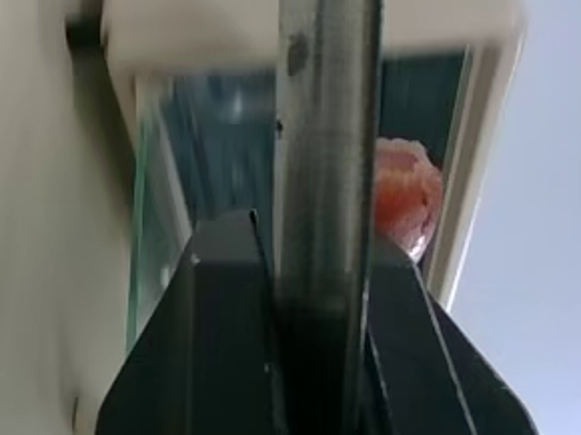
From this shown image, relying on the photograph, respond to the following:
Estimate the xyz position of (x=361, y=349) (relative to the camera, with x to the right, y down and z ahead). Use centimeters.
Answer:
(0.6, 1.1, 6.5)

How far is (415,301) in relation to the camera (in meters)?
0.071

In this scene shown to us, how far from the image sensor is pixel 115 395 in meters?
0.064

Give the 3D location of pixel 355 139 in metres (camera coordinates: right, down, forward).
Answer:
(0.005, -0.006, 0.061)

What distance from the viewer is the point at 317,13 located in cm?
6.0

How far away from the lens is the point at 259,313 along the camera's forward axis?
0.219ft

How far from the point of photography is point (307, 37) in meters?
0.061

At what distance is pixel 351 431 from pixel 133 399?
1.7 centimetres

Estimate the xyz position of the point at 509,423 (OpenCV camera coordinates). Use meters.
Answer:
(0.017, 0.016, 0.063)

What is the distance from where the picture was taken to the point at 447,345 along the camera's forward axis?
0.220ft

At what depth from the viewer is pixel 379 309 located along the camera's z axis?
0.228 ft

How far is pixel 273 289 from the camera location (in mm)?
69

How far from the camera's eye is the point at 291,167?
0.063m
